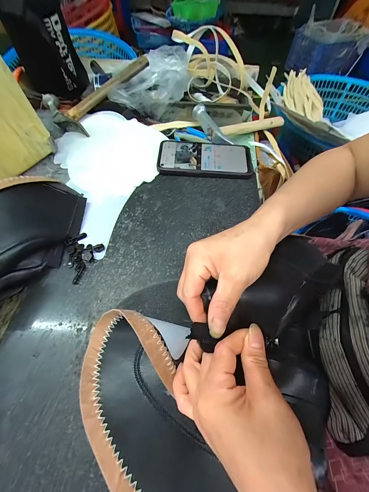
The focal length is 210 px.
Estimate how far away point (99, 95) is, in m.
0.41
